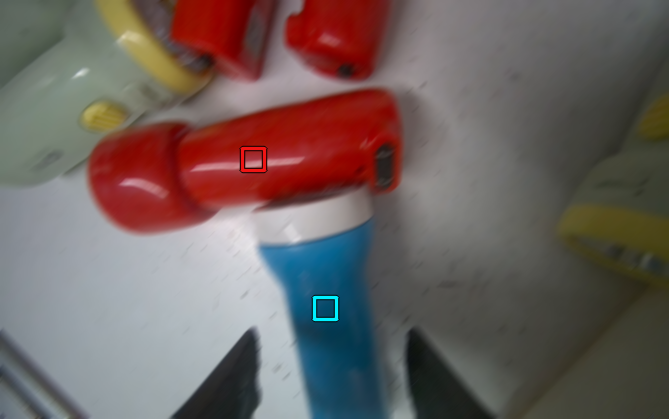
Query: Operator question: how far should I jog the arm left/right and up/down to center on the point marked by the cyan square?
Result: Left 0.003 m and up 0.019 m
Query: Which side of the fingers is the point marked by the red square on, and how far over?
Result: Left 0.031 m
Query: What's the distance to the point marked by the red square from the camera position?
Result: Around 0.090 m
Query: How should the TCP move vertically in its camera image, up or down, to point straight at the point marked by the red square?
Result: Up
